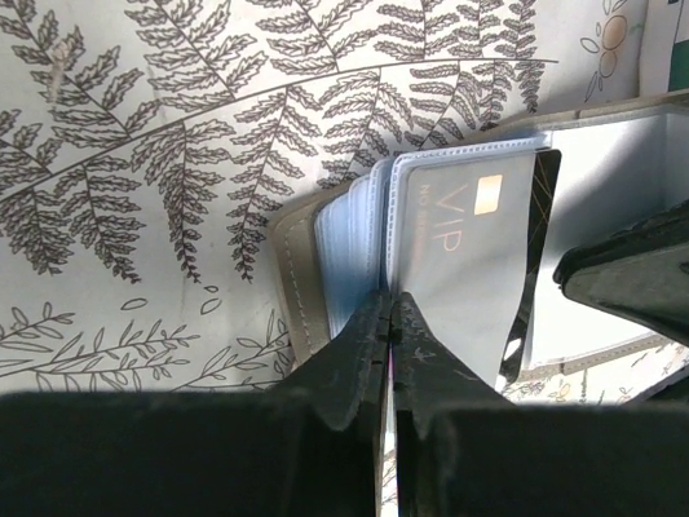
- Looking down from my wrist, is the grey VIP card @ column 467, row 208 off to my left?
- No
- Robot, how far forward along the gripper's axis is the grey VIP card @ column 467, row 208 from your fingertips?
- 2 centimetres
